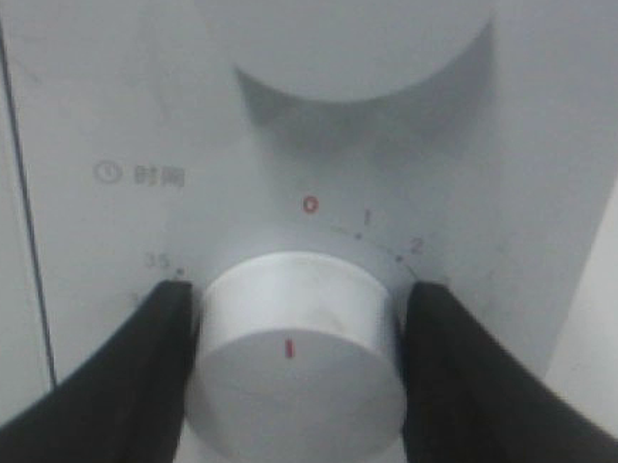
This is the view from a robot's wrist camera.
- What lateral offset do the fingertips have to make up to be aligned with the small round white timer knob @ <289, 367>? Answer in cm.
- Left 0.6 centimeters
